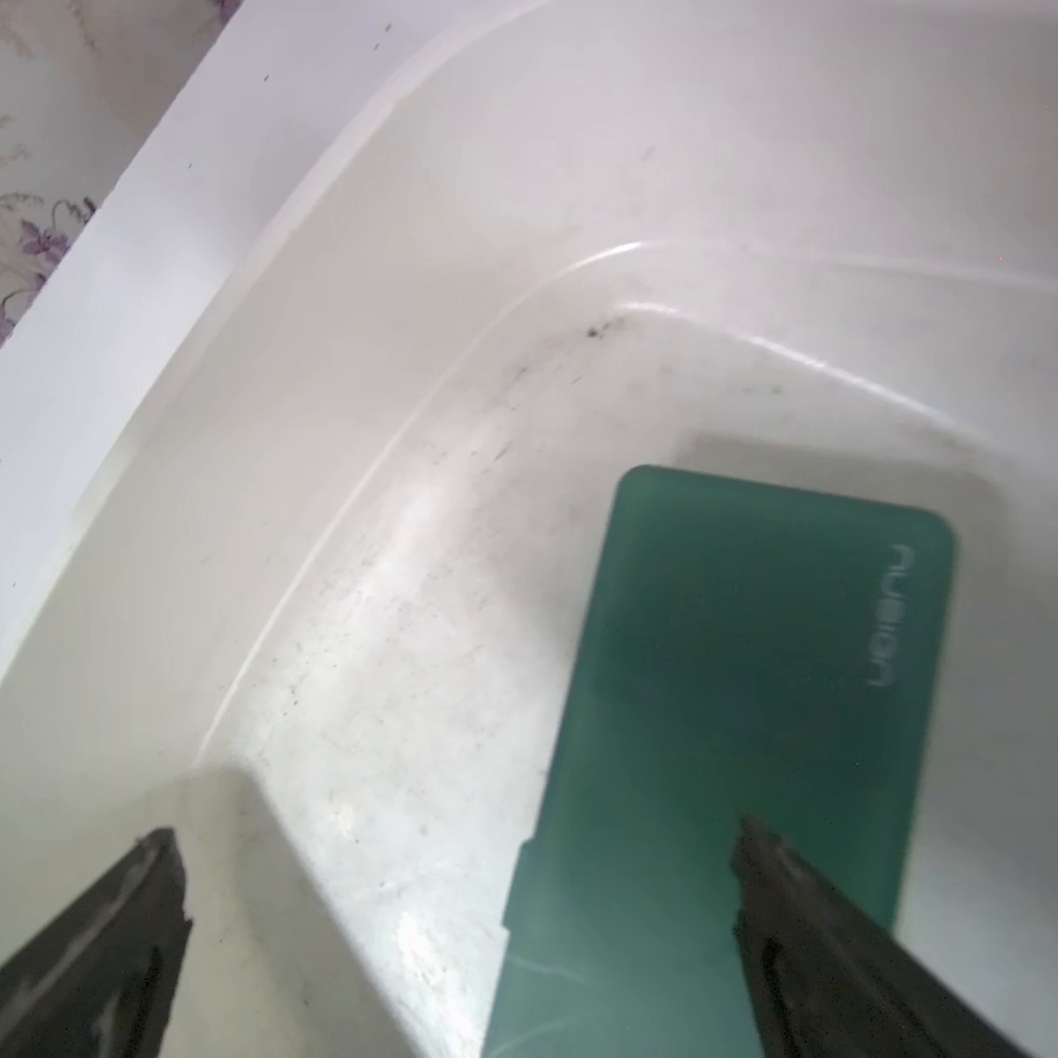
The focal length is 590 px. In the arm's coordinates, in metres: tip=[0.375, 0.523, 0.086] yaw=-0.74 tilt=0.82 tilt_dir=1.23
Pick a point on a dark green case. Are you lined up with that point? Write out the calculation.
Dark green case: at (741, 686)
Spot straight below the gripper: (541, 822)
Gap right in the picture ~ 0.044 m
Gap up in the picture ~ 0.028 m
Picture right, in the arm's axes = (cos(yaw), sin(yaw)) = (cos(-0.74), sin(-0.74)) = (0.738, -0.674)
Picture up, in the arm's axes = (-sin(yaw), cos(yaw)) = (0.674, 0.738)
Move = gap right * picture right + gap up * picture up = 0.044 * (0.738, -0.674) + 0.028 * (0.674, 0.738) = (0.051, -0.009) m
Goal = tip + move = (0.375, 0.523) + (0.051, -0.009) = (0.426, 0.514) m
Distance to move = sqrt(0.051**2 + (-0.009)**2) = 0.052 m
Lined up (within 0.02 m)? 0.052 >= 0.02, so no
